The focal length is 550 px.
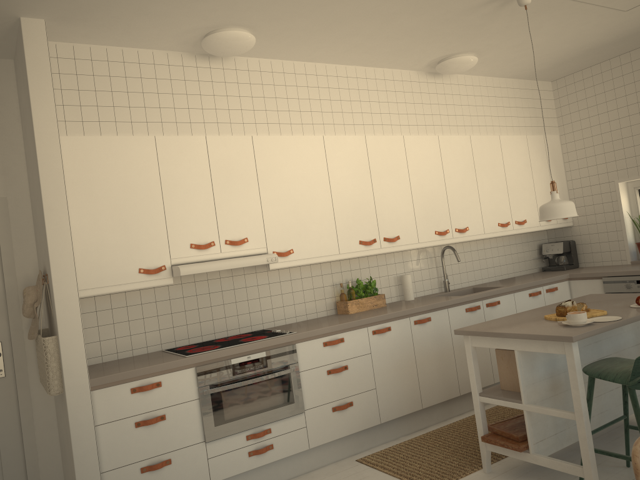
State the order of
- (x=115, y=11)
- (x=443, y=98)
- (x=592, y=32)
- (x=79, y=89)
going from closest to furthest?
1. (x=115, y=11)
2. (x=79, y=89)
3. (x=592, y=32)
4. (x=443, y=98)

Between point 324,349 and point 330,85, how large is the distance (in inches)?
79.6

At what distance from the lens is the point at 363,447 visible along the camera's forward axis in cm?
393

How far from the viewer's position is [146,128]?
3.54 metres

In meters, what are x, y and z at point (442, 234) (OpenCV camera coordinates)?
(1.05, -0.02, 4.75)

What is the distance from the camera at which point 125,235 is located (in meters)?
3.39

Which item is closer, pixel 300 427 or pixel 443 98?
pixel 300 427

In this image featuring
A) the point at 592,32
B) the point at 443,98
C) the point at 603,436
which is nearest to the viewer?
the point at 603,436

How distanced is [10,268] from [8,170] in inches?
23.6

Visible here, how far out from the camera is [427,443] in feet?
12.8

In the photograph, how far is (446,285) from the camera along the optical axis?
5065mm

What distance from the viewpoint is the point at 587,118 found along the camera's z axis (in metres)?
5.54

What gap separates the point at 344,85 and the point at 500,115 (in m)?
1.81

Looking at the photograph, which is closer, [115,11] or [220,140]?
[115,11]

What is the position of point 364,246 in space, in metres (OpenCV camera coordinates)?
(0.35, 0.08, 4.33)

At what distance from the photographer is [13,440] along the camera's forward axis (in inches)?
129

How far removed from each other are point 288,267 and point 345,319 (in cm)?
62

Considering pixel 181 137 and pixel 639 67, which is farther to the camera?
pixel 639 67

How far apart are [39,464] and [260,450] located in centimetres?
132

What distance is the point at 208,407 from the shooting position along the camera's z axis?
10.9 ft

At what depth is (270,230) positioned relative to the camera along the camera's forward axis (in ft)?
12.8

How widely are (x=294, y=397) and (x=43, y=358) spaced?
152 centimetres

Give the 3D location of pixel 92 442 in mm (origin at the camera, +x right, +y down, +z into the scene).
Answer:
(-1200, 1093, 2928)
